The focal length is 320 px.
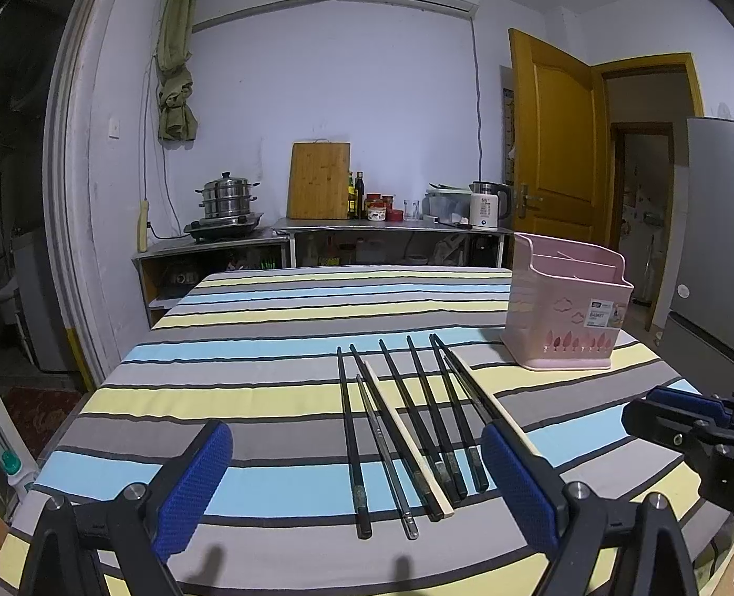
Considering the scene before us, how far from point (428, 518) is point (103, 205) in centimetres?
143.2

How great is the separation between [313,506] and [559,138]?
2.03 meters

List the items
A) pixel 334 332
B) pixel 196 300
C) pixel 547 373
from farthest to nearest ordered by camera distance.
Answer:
pixel 196 300 → pixel 334 332 → pixel 547 373

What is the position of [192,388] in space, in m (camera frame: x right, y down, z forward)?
(-0.176, 0.088, 0.281)

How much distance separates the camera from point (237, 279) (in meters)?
0.66

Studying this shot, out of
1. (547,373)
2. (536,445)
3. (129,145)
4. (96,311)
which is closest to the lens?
(536,445)

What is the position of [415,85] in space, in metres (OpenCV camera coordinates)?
(0.295, -1.273, 1.607)

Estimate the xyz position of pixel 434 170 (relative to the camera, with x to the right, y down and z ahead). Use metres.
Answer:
(0.399, -0.765, 1.790)

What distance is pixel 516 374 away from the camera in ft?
1.04

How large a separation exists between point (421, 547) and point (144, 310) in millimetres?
1602

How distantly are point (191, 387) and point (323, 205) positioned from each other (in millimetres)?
1532

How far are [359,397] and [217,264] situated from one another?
138.5 centimetres

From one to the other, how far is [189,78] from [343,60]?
0.88 meters

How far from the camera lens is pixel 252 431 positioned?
0.23m

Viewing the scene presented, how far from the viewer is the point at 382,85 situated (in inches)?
62.45

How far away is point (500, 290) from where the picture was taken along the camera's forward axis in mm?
614

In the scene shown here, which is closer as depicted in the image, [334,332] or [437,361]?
[437,361]

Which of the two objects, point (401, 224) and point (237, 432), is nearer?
point (237, 432)

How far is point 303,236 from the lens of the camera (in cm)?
162.6

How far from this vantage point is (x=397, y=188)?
1793 millimetres

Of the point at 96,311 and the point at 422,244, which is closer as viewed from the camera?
the point at 96,311

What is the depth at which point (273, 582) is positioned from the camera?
115 mm

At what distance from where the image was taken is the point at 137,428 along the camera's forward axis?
215 mm
